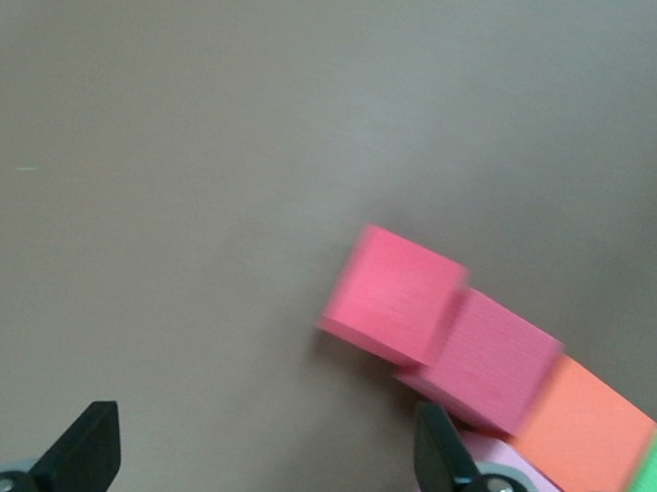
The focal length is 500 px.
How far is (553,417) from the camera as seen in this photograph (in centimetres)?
28.0

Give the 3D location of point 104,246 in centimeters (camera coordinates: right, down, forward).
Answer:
(-15.1, 0.0, 32.9)

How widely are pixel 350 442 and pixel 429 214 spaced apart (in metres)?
0.164

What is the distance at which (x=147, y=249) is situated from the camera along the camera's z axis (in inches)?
13.10

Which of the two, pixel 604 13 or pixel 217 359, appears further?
pixel 604 13

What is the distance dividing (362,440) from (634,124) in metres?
0.317

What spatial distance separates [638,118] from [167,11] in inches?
14.74

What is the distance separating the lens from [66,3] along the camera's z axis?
1.206 ft

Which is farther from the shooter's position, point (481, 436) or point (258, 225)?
point (258, 225)

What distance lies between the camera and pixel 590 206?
38.0 cm

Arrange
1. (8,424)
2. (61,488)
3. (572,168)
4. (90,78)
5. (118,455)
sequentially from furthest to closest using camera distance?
(572,168) → (90,78) → (8,424) → (118,455) → (61,488)

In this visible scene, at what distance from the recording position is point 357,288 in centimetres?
28.4

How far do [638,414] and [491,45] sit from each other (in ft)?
0.920

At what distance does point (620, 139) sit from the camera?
39.6cm

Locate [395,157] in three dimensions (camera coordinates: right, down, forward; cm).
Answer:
(4.9, -6.5, 37.0)

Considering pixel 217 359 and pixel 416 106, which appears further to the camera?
pixel 416 106

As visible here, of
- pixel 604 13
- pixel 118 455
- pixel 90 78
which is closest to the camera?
pixel 118 455

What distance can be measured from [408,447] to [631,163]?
10.64 inches

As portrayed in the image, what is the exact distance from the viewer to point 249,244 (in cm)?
34.2

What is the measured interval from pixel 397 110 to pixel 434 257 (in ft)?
0.451

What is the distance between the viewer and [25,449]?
0.296 metres

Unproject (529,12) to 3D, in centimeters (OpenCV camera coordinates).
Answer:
(16.3, -19.1, 41.4)

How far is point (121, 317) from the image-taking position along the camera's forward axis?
320mm
